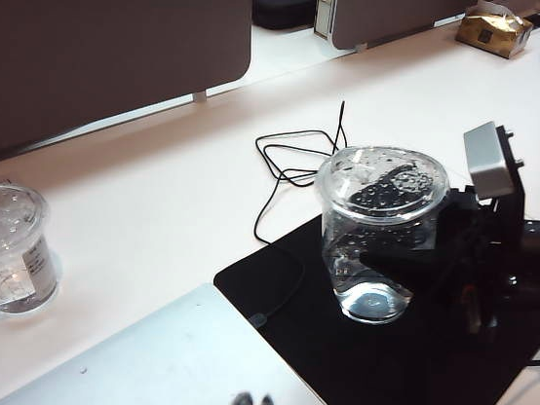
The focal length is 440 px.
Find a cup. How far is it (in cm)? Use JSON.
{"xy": [19, 277], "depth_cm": 39.9}
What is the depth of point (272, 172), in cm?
63.3
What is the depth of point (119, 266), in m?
0.491
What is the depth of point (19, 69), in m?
0.537
